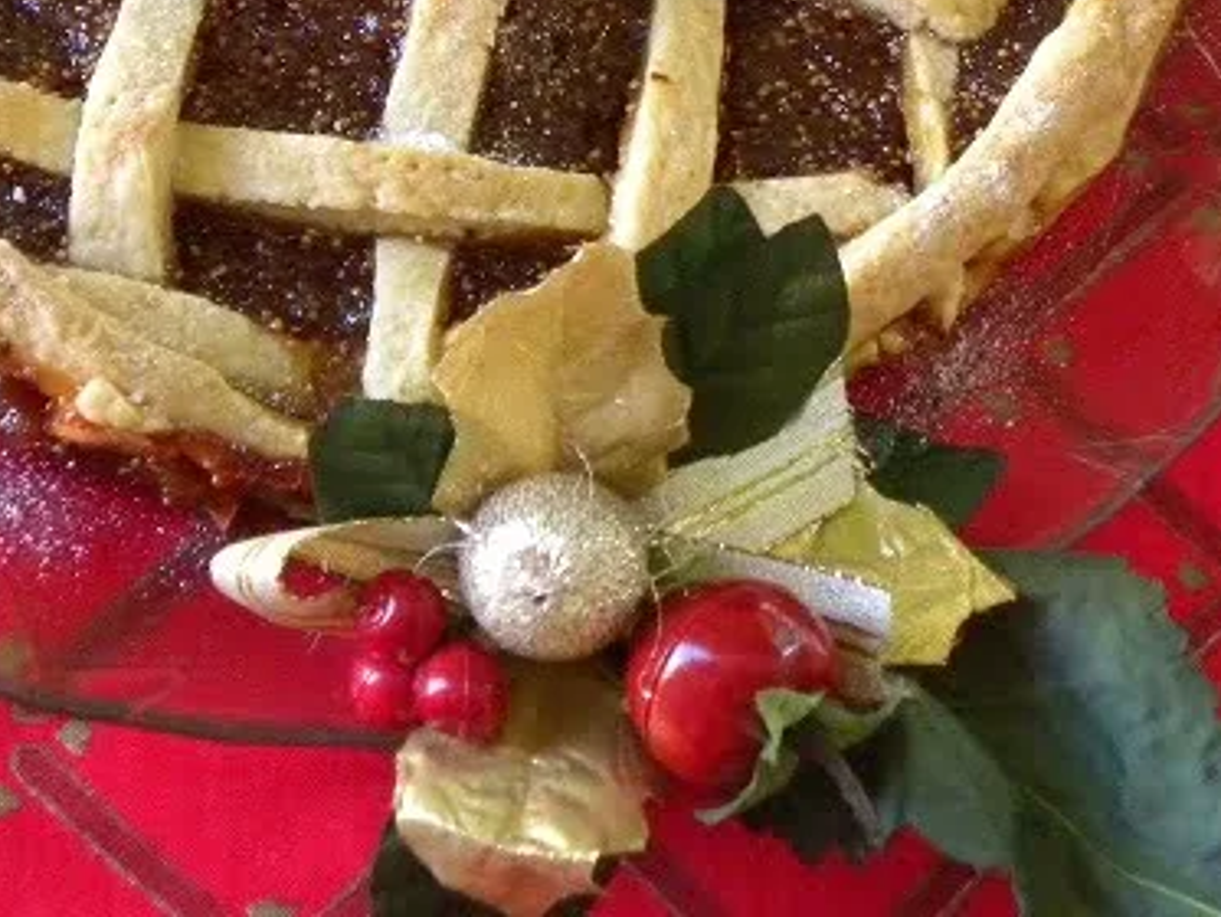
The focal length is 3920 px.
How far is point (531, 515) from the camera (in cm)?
51.3
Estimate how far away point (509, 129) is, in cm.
57.2
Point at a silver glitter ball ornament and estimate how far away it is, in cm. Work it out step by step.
Pixel: (554, 568)
Opposite edges: (522, 483), (584, 656)
Size in pixels = √((584 - 522)² + (656 - 483)²) = 184 px
Physical size ≈ 2.4 cm
Depth = focal length × physical size / size in pixels = 3920 × 2.4 / 184 = 51.1 cm
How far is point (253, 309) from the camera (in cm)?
55.8
